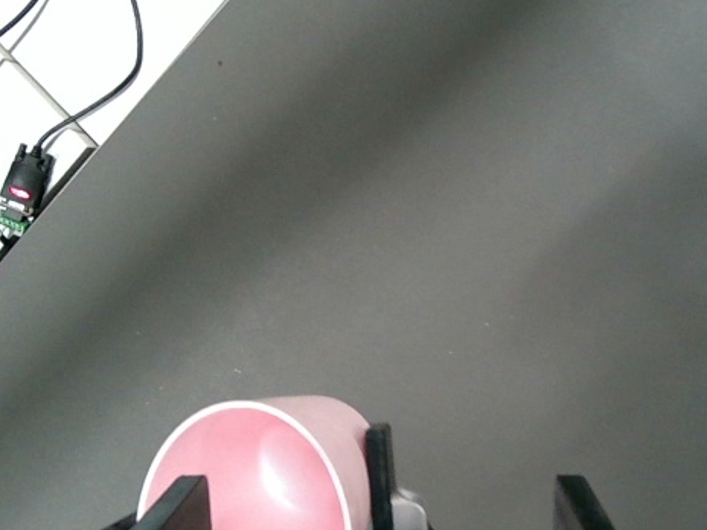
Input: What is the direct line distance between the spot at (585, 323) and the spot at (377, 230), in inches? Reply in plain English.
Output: It comes to 8.1 inches.
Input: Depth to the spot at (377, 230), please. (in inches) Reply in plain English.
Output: Close to 21.3 inches.
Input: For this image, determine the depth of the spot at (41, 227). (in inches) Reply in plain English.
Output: That's 24.1 inches.
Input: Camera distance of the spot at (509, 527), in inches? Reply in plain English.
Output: 21.4 inches.
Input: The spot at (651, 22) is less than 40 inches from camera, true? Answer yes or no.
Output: Yes
